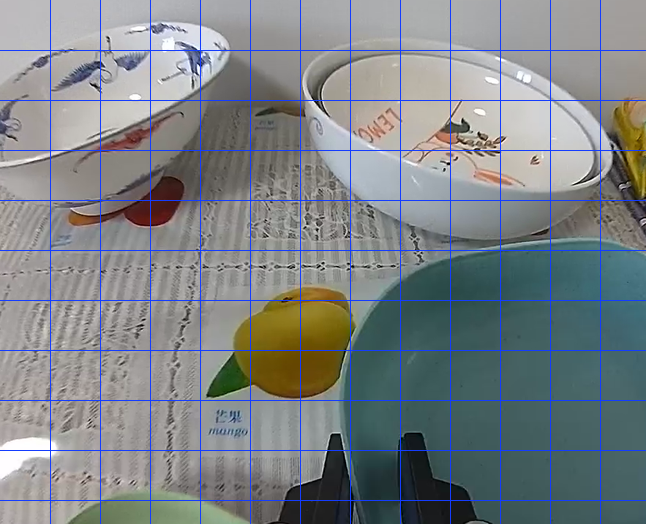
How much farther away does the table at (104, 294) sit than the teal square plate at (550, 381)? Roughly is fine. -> Approx. 88 mm
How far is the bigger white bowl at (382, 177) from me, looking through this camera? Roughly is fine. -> Approx. 216 mm
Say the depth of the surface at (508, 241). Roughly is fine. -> Approx. 275 mm
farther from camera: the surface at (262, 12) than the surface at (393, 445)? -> Yes
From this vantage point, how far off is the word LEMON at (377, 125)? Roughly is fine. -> Approx. 317 mm
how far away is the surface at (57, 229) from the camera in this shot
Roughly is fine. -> Approx. 264 mm
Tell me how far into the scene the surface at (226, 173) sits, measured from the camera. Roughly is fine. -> Approx. 302 mm
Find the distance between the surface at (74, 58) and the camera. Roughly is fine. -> Approx. 288 mm
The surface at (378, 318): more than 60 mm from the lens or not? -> Yes
